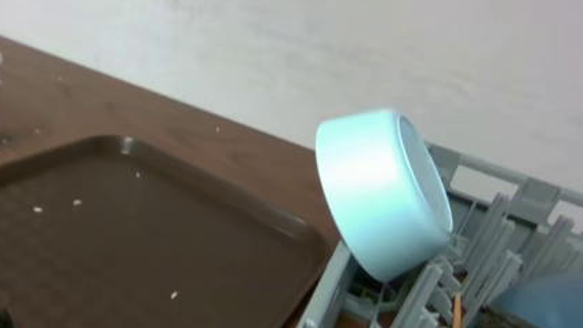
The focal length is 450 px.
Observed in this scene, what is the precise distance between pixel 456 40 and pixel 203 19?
337mm

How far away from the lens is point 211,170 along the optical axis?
0.522 m

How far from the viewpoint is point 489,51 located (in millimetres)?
544

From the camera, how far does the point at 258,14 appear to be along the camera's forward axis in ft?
2.006

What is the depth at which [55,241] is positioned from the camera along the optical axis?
343 mm

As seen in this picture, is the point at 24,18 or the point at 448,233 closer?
the point at 448,233

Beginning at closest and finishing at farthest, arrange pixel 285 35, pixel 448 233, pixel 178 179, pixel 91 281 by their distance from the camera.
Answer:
pixel 448 233 < pixel 91 281 < pixel 178 179 < pixel 285 35

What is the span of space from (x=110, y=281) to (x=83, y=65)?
533 mm

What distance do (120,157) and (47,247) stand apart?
172mm

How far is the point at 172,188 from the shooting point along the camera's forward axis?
1.514 ft

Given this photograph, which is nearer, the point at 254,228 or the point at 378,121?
the point at 378,121

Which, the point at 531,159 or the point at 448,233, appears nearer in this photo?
the point at 448,233

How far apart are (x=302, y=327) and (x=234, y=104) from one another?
500mm

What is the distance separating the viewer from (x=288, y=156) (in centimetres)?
61.3

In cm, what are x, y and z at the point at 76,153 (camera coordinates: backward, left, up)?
(-46.7, 23.5, 1.2)

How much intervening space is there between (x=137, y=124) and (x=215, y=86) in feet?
0.459

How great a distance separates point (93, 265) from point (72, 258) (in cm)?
1.8

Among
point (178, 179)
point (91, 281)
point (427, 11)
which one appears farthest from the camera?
point (427, 11)

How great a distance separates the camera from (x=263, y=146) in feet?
2.036

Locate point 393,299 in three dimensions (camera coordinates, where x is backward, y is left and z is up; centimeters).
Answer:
(-37.5, -8.3, -11.2)

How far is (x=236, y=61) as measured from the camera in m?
0.644

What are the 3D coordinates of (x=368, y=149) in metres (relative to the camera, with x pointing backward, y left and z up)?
(-0.272, -0.045, 0.008)

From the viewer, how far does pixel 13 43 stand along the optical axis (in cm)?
74.8
